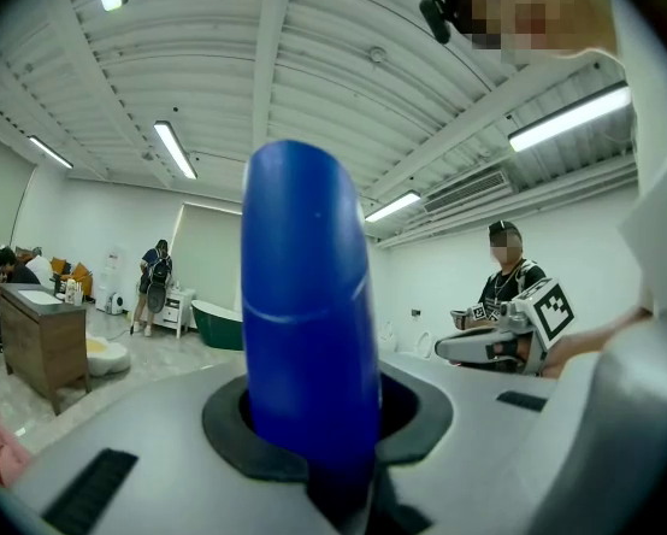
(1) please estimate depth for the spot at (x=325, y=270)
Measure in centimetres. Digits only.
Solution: 6.4
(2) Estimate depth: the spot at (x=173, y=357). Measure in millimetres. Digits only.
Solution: 1850
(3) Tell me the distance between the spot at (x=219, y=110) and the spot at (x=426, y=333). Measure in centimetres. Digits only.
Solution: 425.6
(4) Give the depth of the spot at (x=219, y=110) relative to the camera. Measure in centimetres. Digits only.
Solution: 137.2
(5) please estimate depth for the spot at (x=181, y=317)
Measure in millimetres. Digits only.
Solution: 2541
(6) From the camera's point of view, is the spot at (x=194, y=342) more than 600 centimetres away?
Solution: No.
